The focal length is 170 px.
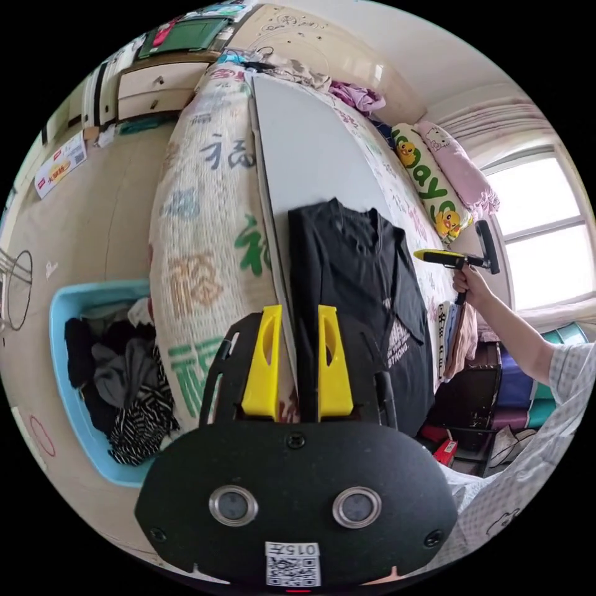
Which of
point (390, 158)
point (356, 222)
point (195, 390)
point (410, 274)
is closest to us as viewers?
point (195, 390)

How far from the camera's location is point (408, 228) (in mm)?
624

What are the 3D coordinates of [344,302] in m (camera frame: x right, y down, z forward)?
(0.081, -0.002, 0.305)

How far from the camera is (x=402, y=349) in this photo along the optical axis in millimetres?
403

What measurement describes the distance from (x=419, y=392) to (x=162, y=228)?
76.7cm

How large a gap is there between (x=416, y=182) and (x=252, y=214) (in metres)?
1.391

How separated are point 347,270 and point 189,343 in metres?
0.289

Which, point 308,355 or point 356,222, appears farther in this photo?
point 356,222

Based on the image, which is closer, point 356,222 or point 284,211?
point 284,211

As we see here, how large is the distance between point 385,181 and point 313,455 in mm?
906

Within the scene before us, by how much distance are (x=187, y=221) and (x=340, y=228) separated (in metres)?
0.283

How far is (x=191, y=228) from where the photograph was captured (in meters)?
0.217

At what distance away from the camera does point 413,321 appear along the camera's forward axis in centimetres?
45.7

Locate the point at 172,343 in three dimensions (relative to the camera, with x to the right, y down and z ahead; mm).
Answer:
(-168, 52, 190)

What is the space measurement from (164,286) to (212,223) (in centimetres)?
11.7

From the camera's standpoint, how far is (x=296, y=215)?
0.254 meters

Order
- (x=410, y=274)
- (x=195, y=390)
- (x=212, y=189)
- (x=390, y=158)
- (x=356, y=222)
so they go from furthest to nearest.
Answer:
(x=390, y=158) → (x=410, y=274) → (x=356, y=222) → (x=212, y=189) → (x=195, y=390)

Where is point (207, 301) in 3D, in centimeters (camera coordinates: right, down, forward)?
(-12.3, -0.3, 21.4)

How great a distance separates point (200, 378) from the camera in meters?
0.192

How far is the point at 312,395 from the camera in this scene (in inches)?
9.35

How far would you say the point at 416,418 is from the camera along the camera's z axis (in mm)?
418

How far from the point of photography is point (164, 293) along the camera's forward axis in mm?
195
